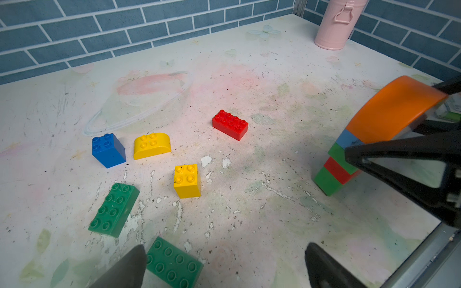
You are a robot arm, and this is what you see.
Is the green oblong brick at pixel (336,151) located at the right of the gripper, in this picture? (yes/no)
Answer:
yes
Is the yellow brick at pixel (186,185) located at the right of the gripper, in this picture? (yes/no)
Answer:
no
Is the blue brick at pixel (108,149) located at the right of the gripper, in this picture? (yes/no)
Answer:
no
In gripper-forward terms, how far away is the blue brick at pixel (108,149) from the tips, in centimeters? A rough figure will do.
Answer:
roughly 17 cm
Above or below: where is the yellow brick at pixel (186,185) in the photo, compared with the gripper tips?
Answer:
above
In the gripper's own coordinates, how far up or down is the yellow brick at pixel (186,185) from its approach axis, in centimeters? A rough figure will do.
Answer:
4 cm down
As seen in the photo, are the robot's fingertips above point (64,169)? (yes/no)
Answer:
no
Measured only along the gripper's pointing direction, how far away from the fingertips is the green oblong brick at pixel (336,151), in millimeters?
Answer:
roughly 106 mm
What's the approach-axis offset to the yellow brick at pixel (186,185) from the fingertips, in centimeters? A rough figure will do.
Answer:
roughly 11 cm
